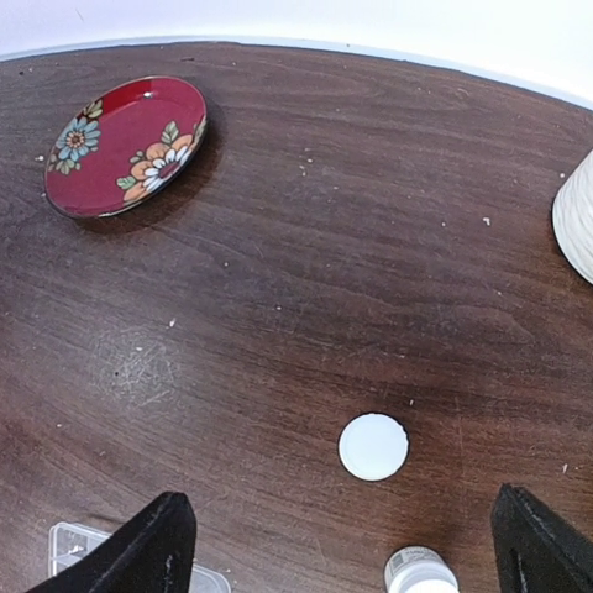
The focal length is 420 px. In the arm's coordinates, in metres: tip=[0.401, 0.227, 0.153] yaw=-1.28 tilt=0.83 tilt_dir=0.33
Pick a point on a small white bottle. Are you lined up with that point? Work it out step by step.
Small white bottle: pixel (418, 568)
Where the gripper would land, going straight down: (355, 490)
Offset right in the image ≈ 0.029 m
Offset up in the image ≈ -0.039 m
Image right, in the arm's axes = (cos(yaw), sin(yaw)) = (cos(-1.28), sin(-1.28)) = (0.287, -0.958)
Image up, in the arm's axes = (-sin(yaw), cos(yaw)) = (0.958, 0.287)
Move = offset right × image right + offset up × image up = 0.029 × (0.287, -0.958) + (-0.039) × (0.958, 0.287) = (-0.029, -0.039) m
Target = tip + move = (0.401, 0.227) + (-0.029, -0.039) = (0.372, 0.188) m
Length of the move = √((-0.029)² + (-0.039)²) = 0.049 m
Lined up (within 0.02 m)? 0.049 ≥ 0.02, so no
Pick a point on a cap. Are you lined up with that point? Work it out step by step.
Cap: pixel (373, 444)
Where the gripper would land, going straight down: (355, 490)
Offset right in the image ≈ 0.010 m
Offset up in the image ≈ 0.023 m
Image right, in the arm's axes = (cos(yaw), sin(yaw)) = (cos(-1.28), sin(-1.28)) = (0.287, -0.958)
Image up, in the arm's axes = (-sin(yaw), cos(yaw)) = (0.958, 0.287)
Move = offset right × image right + offset up × image up = 0.010 × (0.287, -0.958) + 0.023 × (0.958, 0.287) = (0.025, -0.003) m
Target = tip + move = (0.401, 0.227) + (0.025, -0.003) = (0.426, 0.224) m
Length of the move = √(0.025² + (-0.003)²) = 0.025 m
Lined up (within 0.02 m)? 0.025 ≥ 0.02, so no
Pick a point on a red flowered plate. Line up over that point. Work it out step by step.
Red flowered plate: pixel (135, 136)
Where the gripper would land, going straight down: (355, 490)
Offset right in the image ≈ -0.180 m
Offset up in the image ≈ 0.269 m
Image right, in the arm's axes = (cos(yaw), sin(yaw)) = (cos(-1.28), sin(-1.28)) = (0.287, -0.958)
Image up, in the arm's axes = (-sin(yaw), cos(yaw)) = (0.958, 0.287)
Move = offset right × image right + offset up × image up = -0.180 × (0.287, -0.958) + 0.269 × (0.958, 0.287) = (0.206, 0.250) m
Target = tip + move = (0.401, 0.227) + (0.206, 0.250) = (0.607, 0.477) m
Length of the move = √(0.206² + 0.250²) = 0.324 m
Lined up before the move (within 0.02 m)? 0.324 ≥ 0.02, so no
